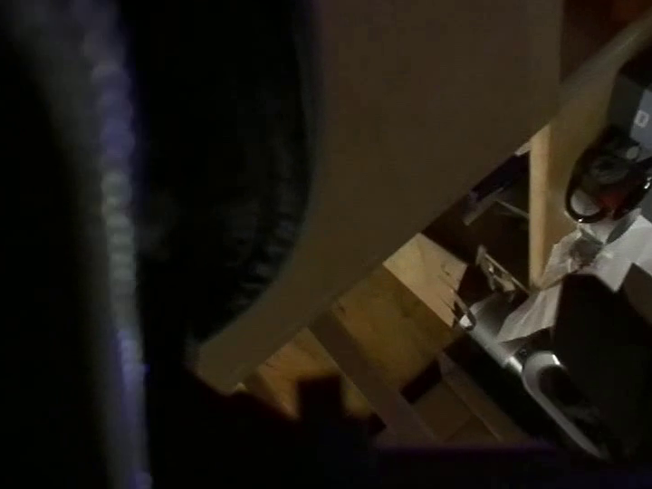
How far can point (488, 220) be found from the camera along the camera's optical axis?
1834 mm

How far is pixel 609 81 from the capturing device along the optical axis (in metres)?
1.195

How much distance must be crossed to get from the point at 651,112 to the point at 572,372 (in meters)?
1.191

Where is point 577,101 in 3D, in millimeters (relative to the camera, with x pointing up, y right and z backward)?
(242, 421, -1175)

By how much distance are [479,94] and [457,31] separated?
0.124ft

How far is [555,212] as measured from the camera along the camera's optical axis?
4.778ft

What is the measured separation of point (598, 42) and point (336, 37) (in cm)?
110.7

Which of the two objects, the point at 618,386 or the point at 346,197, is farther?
the point at 346,197

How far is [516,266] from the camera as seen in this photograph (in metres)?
1.866

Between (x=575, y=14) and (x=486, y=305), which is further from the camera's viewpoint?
(x=486, y=305)

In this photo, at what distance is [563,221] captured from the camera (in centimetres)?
152.4

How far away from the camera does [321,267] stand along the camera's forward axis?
0.259 m

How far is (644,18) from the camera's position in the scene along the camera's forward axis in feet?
3.758

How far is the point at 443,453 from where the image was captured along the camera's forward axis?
10.0cm

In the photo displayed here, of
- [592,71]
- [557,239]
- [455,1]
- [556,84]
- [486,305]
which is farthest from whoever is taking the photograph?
[486,305]

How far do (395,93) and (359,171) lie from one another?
0.099 feet

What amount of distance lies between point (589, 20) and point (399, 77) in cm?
112.1

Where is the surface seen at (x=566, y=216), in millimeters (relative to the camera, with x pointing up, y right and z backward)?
(61, 520, -1516)

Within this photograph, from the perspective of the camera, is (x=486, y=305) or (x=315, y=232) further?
(x=486, y=305)

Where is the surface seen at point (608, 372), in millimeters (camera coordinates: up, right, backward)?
(-26, 58, -144)

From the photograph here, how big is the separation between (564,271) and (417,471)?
176.7 centimetres

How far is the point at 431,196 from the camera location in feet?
0.896

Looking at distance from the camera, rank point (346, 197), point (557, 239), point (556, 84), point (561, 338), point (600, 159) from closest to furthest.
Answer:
point (561, 338), point (346, 197), point (556, 84), point (600, 159), point (557, 239)
